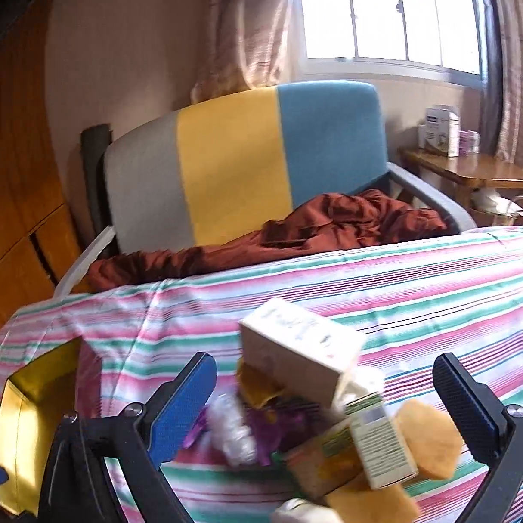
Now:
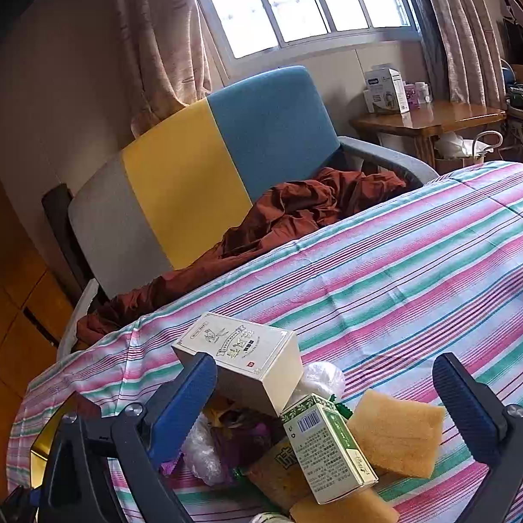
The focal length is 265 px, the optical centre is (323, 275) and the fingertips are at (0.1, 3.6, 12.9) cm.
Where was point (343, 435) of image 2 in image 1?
[398, 431]
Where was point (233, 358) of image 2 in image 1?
[310, 347]
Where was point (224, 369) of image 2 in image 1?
[298, 356]
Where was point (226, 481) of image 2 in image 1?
[260, 464]
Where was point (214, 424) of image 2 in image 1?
[256, 406]
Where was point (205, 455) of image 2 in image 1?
[241, 435]
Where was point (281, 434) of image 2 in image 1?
[323, 426]
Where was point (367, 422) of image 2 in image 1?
[412, 425]
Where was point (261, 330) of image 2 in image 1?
[336, 328]
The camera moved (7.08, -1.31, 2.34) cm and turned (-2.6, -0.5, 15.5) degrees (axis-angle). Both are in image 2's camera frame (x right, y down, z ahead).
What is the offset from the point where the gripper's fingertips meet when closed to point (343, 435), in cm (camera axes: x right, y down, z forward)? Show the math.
Match in image 1: (398, 431)
Lens distortion: too large to triangulate
Estimated depth ≈ 14.4 cm
Right of the camera ≈ 1.2 cm
Down from the camera ≈ 10.1 cm
Offset = (right, down, depth) - fingertips = (1.2, 10.1, 14.4) - (0.1, 3.6, 12.9) = (1.1, 6.5, 1.5) cm
Would closing now pinch that exact spot? no
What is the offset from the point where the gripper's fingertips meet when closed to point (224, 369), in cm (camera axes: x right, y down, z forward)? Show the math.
Match in image 1: (298, 356)
Lens distortion: too large to triangulate
Estimated depth ≈ 17.1 cm
Right of the camera ≈ -7.1 cm
Down from the camera ≈ 6.7 cm
Offset = (right, down, depth) - fingertips = (-7.1, 6.7, 17.1) - (0.1, 3.6, 12.9) = (-7.2, 3.1, 4.2) cm
Would closing now pinch that exact spot? no
